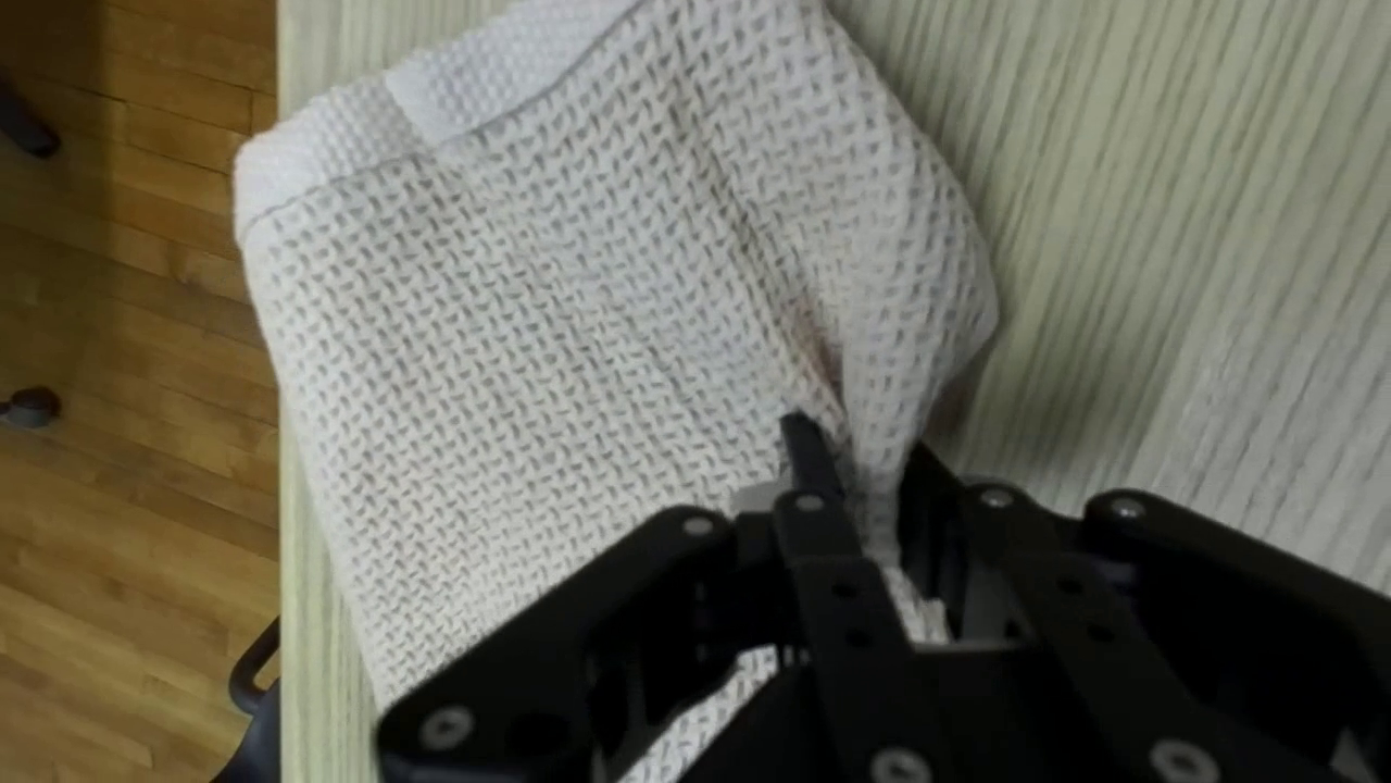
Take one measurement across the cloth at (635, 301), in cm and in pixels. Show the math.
Physical span ≈ 16.0 cm
Edges: (287, 401), (967, 207)
Span in pixels = √((967 - 287)² + (401 - 207)²) = 707 px
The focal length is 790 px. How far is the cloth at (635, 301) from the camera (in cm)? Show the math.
Depth = focal length × physical span / span in pixels = 790 × 16.0 / 707 = 17.9 cm
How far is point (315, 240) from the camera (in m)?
0.177
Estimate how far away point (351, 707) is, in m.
0.247
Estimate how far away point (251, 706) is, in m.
0.719
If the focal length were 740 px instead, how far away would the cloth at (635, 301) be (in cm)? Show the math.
Depth = focal length × physical span / span in pixels = 740 × 16.0 / 707 = 16.7 cm
